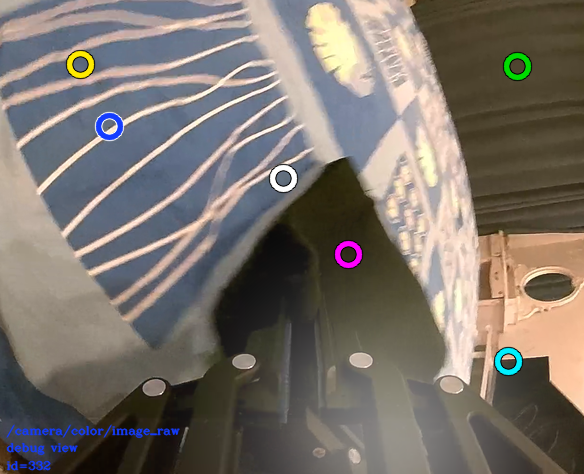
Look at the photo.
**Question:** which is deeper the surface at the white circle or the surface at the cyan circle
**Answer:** The surface at the cyan circle.

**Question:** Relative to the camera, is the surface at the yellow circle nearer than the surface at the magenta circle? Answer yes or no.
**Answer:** Yes.

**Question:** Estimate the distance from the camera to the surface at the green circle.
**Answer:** 1773 mm.

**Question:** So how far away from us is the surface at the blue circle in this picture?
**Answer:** 86 mm.

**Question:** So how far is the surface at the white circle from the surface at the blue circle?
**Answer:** 103 mm.

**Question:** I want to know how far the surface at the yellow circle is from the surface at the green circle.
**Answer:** 3144 mm.

